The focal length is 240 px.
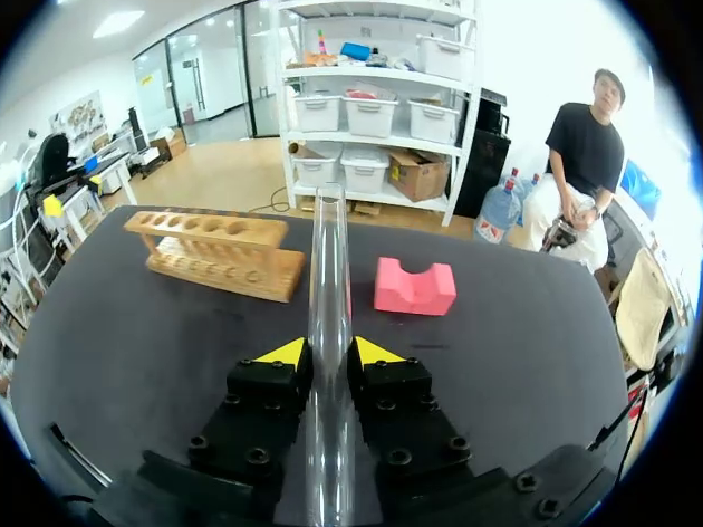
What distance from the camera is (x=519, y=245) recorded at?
1.51 m

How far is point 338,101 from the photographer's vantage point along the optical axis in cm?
110.6

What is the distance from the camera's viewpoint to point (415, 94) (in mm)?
1350

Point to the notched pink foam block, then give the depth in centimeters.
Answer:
(415, 286), 24.8 centimeters

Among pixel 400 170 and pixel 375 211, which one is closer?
pixel 400 170

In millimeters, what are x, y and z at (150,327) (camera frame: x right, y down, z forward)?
(-242, 82, 201)

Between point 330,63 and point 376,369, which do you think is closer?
point 376,369

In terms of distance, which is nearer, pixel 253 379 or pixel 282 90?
pixel 253 379

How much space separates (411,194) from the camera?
1.50 m

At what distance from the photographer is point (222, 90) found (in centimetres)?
294.4

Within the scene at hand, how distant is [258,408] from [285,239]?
0.28m

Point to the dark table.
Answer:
[117,363]

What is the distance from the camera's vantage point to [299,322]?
235mm

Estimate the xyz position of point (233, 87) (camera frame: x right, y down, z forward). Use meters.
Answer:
(-2.071, -3.162, 2.965)

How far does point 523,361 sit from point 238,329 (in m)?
0.32

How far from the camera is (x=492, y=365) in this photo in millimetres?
202

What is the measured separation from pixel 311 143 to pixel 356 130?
1.687ft

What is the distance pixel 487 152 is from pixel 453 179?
0.33 m

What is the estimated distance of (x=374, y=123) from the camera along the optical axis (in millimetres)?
1148

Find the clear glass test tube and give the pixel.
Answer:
[327,251]
